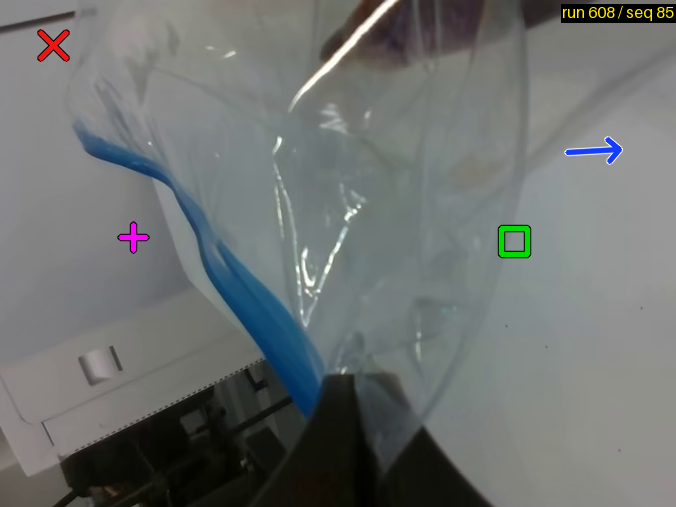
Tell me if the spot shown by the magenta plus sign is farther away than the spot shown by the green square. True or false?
true
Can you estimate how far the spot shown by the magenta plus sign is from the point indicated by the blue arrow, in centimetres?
79.9
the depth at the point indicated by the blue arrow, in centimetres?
17.5
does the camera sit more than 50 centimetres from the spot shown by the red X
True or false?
true
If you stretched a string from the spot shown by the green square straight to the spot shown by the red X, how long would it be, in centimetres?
61.1
